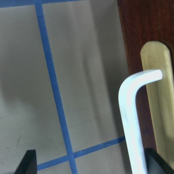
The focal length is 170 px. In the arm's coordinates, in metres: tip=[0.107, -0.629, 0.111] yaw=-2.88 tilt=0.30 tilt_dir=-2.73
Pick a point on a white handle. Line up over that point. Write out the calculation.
White handle: pixel (128, 123)
Going straight down, the gripper lands at: (61, 122)
Offset right in the picture: about 0.028 m
Offset up in the picture: about 0.030 m
Picture right, in the arm's axes = (cos(yaw), sin(yaw)) = (cos(-2.88), sin(-2.88)) = (-0.966, -0.259)
Picture up, in the arm's axes = (-sin(yaw), cos(yaw)) = (0.259, -0.966)
Move = offset right * picture right + offset up * picture up = 0.028 * (-0.966, -0.259) + 0.030 * (0.259, -0.966) = (-0.019, -0.036) m
Target = tip + move = (0.107, -0.629) + (-0.019, -0.036) = (0.088, -0.665) m
Distance to move = sqrt((-0.019)^2 + (-0.036)^2) = 0.041 m
Lined up before moving (within 0.02 m)? 0.041 >= 0.02, so no
